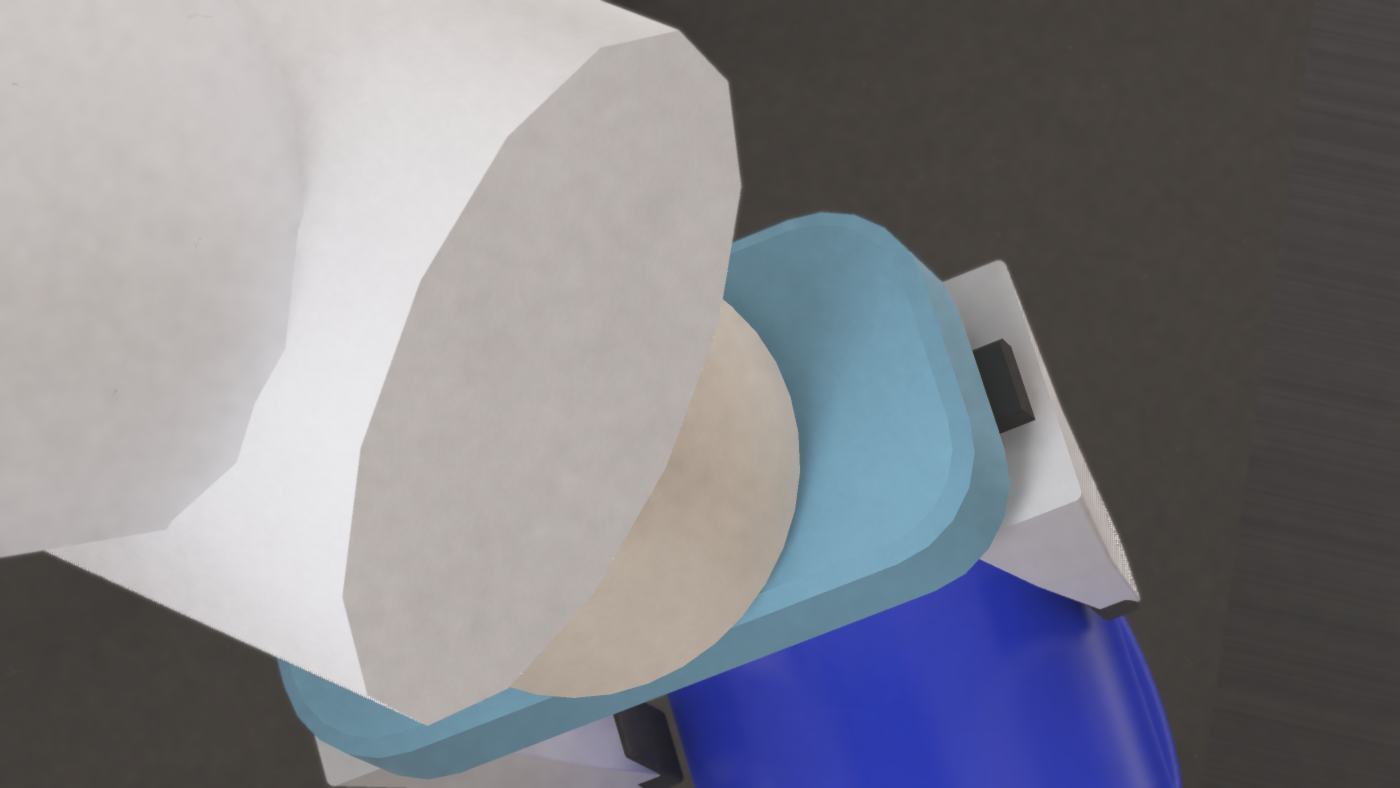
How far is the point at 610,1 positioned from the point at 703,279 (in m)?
2.189

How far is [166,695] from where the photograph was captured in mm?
2289

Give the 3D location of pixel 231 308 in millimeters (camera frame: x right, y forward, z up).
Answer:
(-50, 493, 9)

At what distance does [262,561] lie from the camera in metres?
0.515

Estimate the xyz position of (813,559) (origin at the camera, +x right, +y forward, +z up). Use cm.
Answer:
(1.6, 66.1, -2.4)

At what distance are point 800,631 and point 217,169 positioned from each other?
20.4 cm

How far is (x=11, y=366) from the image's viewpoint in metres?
0.454

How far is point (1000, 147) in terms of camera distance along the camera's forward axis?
2649 mm

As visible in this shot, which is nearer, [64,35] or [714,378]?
[64,35]

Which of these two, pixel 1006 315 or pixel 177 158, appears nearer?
pixel 177 158

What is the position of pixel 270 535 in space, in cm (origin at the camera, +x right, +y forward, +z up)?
(-4.7, 51.3, -1.6)

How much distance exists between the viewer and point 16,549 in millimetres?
491

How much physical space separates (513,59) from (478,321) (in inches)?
1.16

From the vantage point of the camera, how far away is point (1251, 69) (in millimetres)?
2714

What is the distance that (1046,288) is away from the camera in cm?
255.3

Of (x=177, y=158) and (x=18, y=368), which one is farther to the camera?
(x=177, y=158)

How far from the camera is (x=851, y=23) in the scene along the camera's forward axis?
2736mm

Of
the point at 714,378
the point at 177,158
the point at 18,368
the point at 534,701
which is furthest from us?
the point at 534,701

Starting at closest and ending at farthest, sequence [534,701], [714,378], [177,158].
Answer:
[177,158], [714,378], [534,701]

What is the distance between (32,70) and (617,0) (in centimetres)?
228.8

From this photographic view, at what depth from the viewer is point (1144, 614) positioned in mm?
2356

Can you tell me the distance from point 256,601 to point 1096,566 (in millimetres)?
245

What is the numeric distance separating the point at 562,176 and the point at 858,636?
0.887 feet
